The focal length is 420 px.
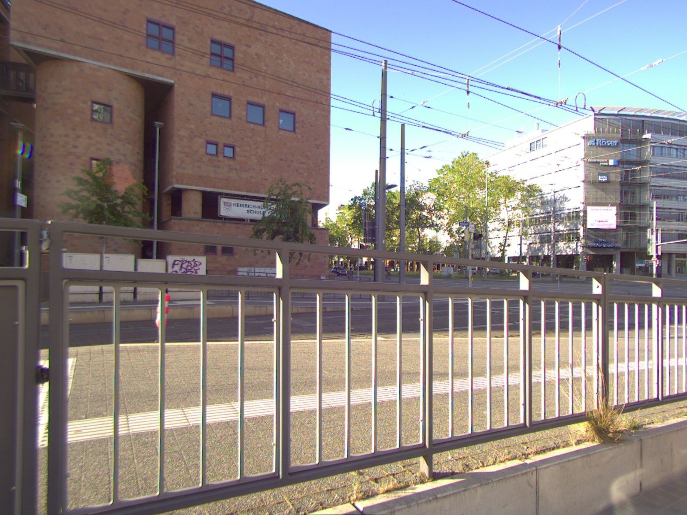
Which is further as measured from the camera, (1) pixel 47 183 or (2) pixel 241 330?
(1) pixel 47 183

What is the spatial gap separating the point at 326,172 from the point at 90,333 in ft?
91.8

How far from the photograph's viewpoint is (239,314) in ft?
37.3

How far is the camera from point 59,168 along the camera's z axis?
81.8 ft

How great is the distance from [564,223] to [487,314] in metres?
65.9

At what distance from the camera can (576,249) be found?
2625 inches

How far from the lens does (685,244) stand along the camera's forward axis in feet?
222

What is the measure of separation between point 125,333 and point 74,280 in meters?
4.95

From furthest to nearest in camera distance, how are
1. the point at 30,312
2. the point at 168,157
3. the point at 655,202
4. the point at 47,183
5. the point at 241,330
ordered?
the point at 655,202 > the point at 168,157 > the point at 47,183 > the point at 30,312 > the point at 241,330

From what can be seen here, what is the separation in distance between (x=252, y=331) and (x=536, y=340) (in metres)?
5.19

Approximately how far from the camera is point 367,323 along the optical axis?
971cm

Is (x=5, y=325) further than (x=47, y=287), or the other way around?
(x=47, y=287)

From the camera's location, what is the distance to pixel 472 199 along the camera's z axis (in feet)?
217

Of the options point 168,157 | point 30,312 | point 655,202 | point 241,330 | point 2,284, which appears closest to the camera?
point 241,330

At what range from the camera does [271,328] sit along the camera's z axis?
890 cm

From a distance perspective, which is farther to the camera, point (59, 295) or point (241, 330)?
point (59, 295)

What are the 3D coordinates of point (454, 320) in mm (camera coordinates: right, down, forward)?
(2826, 1535, 10702)

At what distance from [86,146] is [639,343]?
2837 cm

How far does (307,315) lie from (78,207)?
16.2 metres

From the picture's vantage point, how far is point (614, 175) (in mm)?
66283

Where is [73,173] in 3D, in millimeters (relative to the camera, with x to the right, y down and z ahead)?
(-12896, -3841, 20232)

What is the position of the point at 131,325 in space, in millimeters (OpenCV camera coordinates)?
(-4654, 1425, 9263)

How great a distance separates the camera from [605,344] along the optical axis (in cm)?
649
